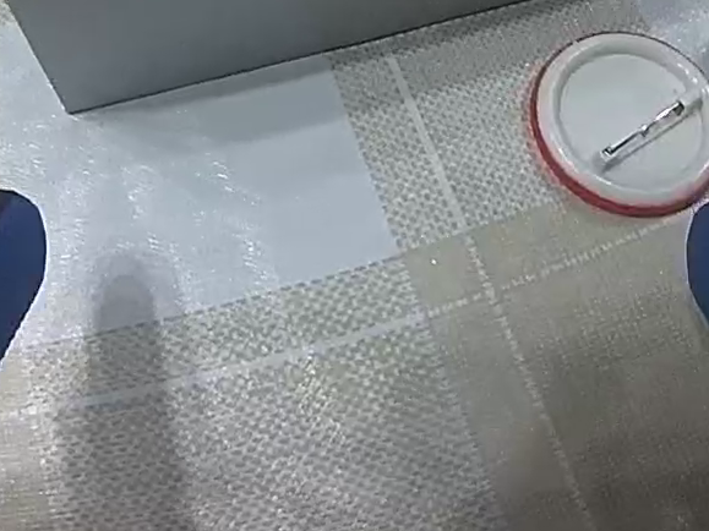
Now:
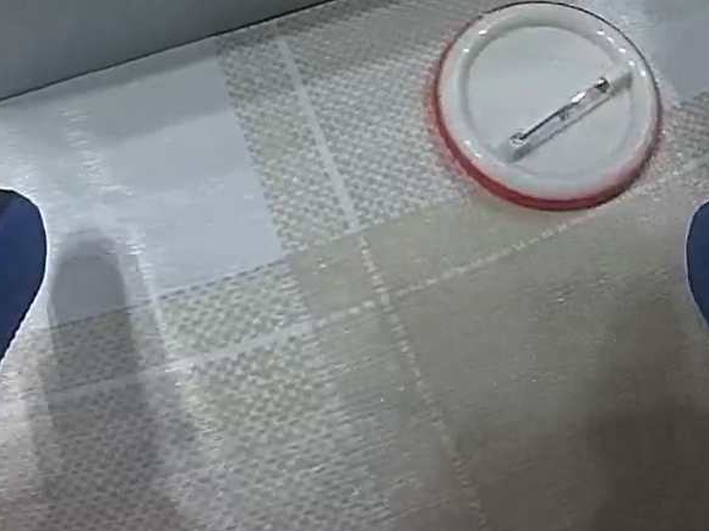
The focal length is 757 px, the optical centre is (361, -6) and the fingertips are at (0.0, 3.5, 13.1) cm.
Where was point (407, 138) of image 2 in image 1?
[507, 150]
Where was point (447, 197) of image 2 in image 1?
[543, 203]
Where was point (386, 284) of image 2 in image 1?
[491, 279]
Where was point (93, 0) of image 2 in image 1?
[223, 13]
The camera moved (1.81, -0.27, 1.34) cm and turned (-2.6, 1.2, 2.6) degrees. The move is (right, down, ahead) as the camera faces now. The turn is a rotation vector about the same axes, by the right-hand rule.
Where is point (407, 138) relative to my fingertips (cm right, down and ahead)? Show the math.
Same point in image 1: (507, 150)
Lens distortion: small
Corrected for the turn = (507, 150) rotated by (2.6, -1.2, -2.6) degrees = (496, 108)
Disparity in x = 496 − 407 = 89 px
Pixels from centre = 496 − 361 = 135 px
Depth = (focal length × move right − pixels from centre × move ahead) / disparity = (757 × 1.81 − 135 × 1.34) / 89 = (1370.17 − 180.9) / 89 = 1189.27 / 89 = 13.4 cm
Right of the camera = (x − centre x) × depth / focal length = (407 − 361) × 13.4 / 757 = 0.8 cm
Down from the camera = (y − centre y) × depth / focal length = (138 − (-6)) × 13.4 / 757 = 2.5 cm
From the fingertips = (right, down, depth) − fingertips = (0.8, 2.5, 13.4) − (0.0, 3.5, 13.1) = (0.8, -1.0, 0.3) cm
Between the fingers? maybe
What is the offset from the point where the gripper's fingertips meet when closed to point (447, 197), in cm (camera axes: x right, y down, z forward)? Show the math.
Same point in image 1: (543, 203)
Lens distortion: too large to triangulate
Depth ≈ 12.4 cm
Right of the camera = (x − centre x) × depth / focal length = (447 − 361) × 12.4 / 757 = 1.4 cm
Down from the camera = (y − centre y) × depth / focal length = (197 − (-6)) × 12.4 / 757 = 3.3 cm
From the fingertips = (right, down, depth) − fingertips = (1.4, 3.3, 12.4) − (0.0, 3.5, 13.1) = (1.4, -0.2, -0.7) cm
Between the fingers? yes
